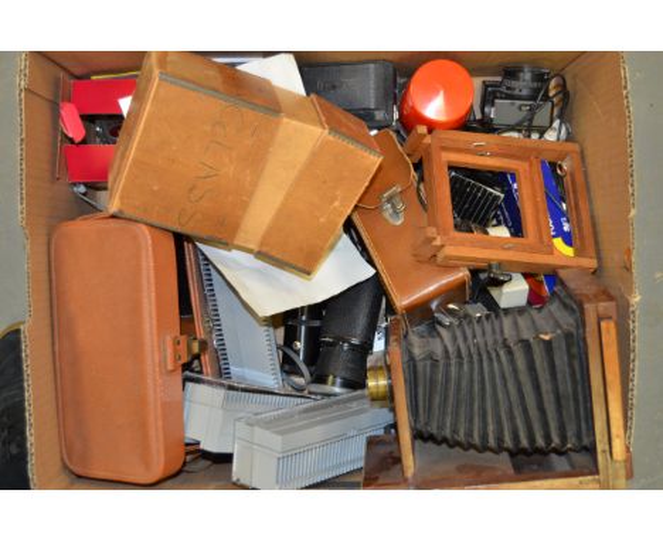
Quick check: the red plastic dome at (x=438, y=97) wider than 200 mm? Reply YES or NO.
NO
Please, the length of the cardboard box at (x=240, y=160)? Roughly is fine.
250 mm
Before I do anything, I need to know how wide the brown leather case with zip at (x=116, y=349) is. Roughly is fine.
144 mm
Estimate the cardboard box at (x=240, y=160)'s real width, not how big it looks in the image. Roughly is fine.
168 mm
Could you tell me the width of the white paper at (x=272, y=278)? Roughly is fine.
170 mm
